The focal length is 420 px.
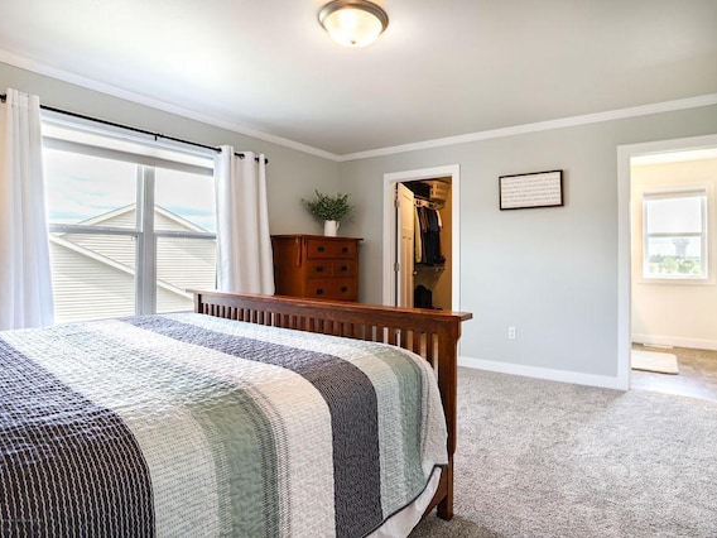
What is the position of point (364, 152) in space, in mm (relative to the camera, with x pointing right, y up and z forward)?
(68, 1332, 4774)

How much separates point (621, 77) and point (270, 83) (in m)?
2.38

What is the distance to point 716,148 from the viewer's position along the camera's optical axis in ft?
10.0

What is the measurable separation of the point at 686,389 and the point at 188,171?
4528mm

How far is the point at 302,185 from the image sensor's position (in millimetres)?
4554

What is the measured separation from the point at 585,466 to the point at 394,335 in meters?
1.26

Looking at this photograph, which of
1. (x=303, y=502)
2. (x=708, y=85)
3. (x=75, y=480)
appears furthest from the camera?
(x=708, y=85)

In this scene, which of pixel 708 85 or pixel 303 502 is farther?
pixel 708 85

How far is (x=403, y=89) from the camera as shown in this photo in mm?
2987

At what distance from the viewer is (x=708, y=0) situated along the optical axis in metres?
1.90

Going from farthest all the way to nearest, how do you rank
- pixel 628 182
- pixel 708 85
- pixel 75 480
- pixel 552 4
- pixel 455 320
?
pixel 628 182 → pixel 708 85 → pixel 552 4 → pixel 455 320 → pixel 75 480

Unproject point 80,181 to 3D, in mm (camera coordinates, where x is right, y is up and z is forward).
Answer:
(-1926, 608, 2967)

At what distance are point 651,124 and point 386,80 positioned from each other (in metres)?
2.18

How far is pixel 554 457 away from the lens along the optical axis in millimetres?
2181

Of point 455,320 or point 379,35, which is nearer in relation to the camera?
point 455,320

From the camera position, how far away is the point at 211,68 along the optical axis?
8.89ft

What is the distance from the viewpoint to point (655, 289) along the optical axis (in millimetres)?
5184

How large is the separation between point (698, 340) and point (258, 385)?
582 centimetres

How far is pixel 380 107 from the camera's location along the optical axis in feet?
11.1

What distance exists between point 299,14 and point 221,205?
191cm

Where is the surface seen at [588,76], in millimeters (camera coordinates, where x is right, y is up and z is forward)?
(1532, 1279, 2731)

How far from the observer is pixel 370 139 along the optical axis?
429cm

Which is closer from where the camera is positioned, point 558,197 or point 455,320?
point 455,320
